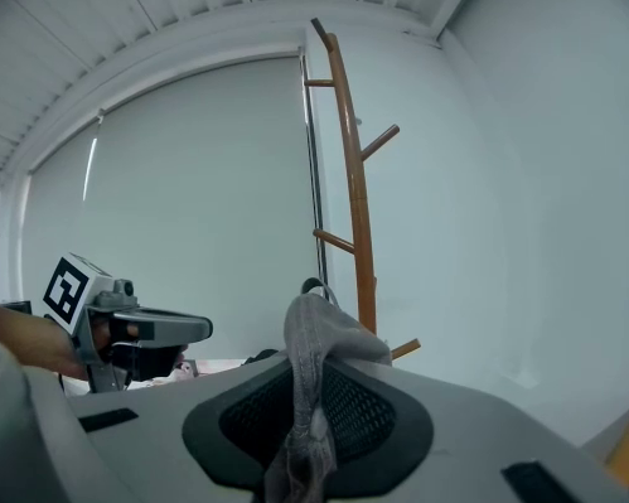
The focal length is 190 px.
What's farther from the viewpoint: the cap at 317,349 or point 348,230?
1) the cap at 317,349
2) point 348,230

2)

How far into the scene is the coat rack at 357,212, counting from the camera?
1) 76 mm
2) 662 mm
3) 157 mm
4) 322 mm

4)

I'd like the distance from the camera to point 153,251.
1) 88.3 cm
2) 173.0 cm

1)

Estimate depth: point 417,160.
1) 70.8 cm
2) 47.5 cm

1)

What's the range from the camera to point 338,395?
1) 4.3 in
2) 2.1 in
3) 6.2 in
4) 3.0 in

4)

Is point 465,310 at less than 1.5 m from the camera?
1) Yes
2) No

1)

